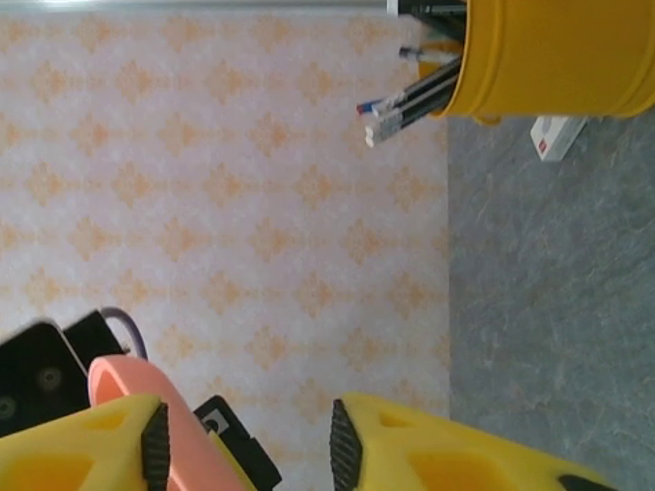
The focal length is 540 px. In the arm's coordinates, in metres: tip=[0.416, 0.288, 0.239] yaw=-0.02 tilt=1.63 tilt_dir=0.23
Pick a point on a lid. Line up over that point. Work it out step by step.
Lid: pixel (195, 466)
Spot straight below the gripper: right of the image
Offset right in the image ~ -0.001 m
Offset up in the image ~ 0.017 m
Image right, in the arm's axes = (cos(yaw), sin(yaw)) = (cos(-0.02), sin(-0.02)) = (1.000, -0.020)
Image up, in the arm's axes = (-sin(yaw), cos(yaw)) = (0.020, 1.000)
Move = offset right * image right + offset up * image up = -0.001 * (1.000, -0.020) + 0.017 * (0.020, 1.000) = (-0.001, 0.017) m
New position = tip + move = (0.416, 0.288) + (-0.001, 0.017) = (0.415, 0.305) m
Length of the move = sqrt((-0.001)**2 + 0.017**2) = 0.017 m
Already lined up (within 0.02 m)? 0.017 < 0.02, so yes
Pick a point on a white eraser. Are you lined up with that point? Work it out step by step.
White eraser: pixel (554, 137)
Spot straight below the gripper: right of the image
Offset right in the image ~ 0.289 m (as if seen from straight overhead; perspective puts the point's pixel left of the landing spot)
Offset up in the image ~ 0.117 m
Image right, in the arm's axes = (cos(yaw), sin(yaw)) = (cos(-0.02), sin(-0.02)) = (1.000, -0.020)
Image up, in the arm's axes = (-sin(yaw), cos(yaw)) = (0.020, 1.000)
Move = offset right * image right + offset up * image up = 0.289 * (1.000, -0.020) + 0.117 * (0.020, 1.000) = (0.291, 0.111) m
New position = tip + move = (0.416, 0.288) + (0.291, 0.111) = (0.707, 0.399) m
Length of the move = sqrt(0.291**2 + 0.111**2) = 0.311 m
Lined up (within 0.02 m)? 0.311 >= 0.02, so no
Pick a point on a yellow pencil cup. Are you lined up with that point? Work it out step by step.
Yellow pencil cup: pixel (561, 24)
Spot straight below the gripper: right of the image
Offset right in the image ~ 0.237 m (as if seen from straight overhead; perspective puts the point's pixel left of the landing spot)
Offset up in the image ~ 0.017 m
Image right, in the arm's axes = (cos(yaw), sin(yaw)) = (cos(-0.02), sin(-0.02)) = (1.000, -0.020)
Image up, in the arm's axes = (-sin(yaw), cos(yaw)) = (0.020, 1.000)
Move = offset right * image right + offset up * image up = 0.237 * (1.000, -0.020) + 0.017 * (0.020, 1.000) = (0.237, 0.012) m
New position = tip + move = (0.416, 0.288) + (0.237, 0.012) = (0.653, 0.300) m
Length of the move = sqrt(0.237**2 + 0.012**2) = 0.237 m
Lined up (within 0.02 m)? 0.237 >= 0.02, so no
